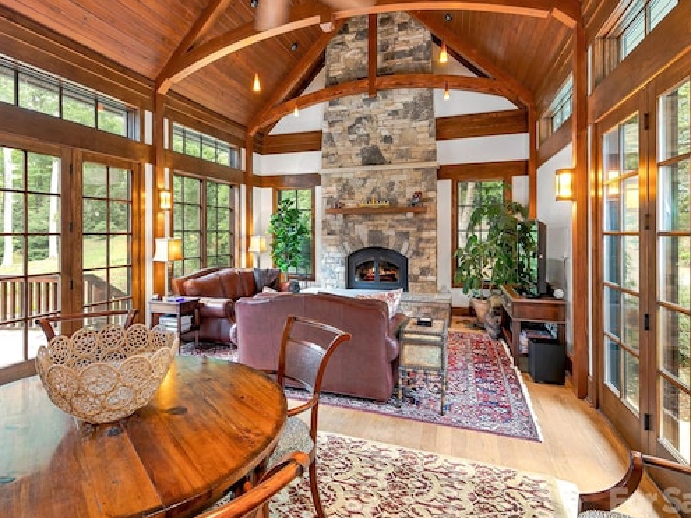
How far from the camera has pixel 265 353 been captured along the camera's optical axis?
3619 millimetres

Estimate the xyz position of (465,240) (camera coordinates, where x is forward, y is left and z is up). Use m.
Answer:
(7.37, -2.07, 0.34)

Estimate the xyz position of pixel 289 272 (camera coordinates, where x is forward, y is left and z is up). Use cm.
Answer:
(827, 118, -27)

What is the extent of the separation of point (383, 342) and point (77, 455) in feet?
7.79

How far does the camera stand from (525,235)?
598 cm

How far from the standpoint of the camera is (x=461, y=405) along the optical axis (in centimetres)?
357

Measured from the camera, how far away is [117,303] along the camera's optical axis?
486cm

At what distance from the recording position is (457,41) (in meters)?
6.33

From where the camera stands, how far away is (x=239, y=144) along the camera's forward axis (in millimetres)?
7620

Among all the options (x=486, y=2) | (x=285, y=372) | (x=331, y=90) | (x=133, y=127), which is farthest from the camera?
(x=331, y=90)

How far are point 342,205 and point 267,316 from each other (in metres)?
4.41

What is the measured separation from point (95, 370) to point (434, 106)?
720 centimetres

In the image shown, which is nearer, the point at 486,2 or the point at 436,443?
the point at 436,443

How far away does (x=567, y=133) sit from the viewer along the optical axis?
179 inches

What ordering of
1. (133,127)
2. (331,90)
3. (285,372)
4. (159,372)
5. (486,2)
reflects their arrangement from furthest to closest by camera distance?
(331,90), (133,127), (486,2), (285,372), (159,372)

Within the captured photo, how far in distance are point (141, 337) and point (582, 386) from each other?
11.9ft

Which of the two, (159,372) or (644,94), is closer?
(159,372)

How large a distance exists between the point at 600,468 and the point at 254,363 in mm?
2580

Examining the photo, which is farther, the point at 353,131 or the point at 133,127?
the point at 353,131

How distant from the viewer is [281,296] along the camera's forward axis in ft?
11.2

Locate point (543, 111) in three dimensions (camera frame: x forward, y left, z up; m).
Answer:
(6.00, -2.81, 2.14)

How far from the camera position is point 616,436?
3108mm

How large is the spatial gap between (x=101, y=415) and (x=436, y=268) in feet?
21.3
